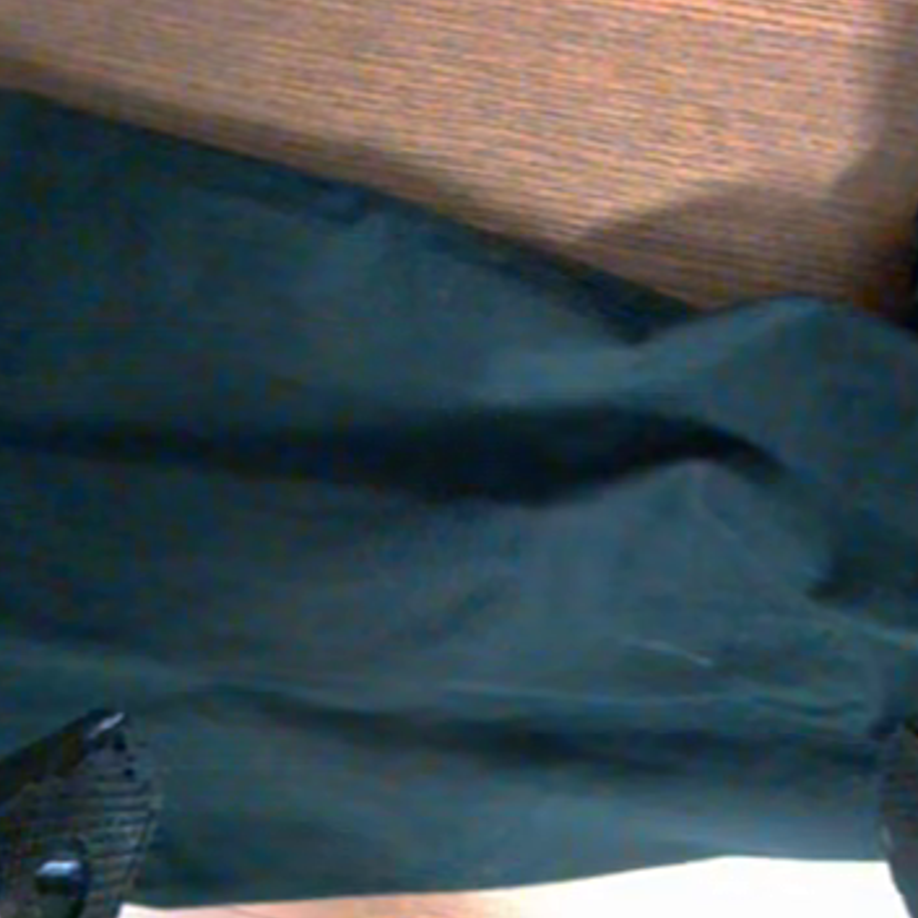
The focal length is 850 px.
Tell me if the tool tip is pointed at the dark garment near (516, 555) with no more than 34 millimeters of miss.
no
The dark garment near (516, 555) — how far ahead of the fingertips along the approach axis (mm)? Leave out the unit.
173
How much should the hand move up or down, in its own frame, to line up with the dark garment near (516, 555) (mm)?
80 down
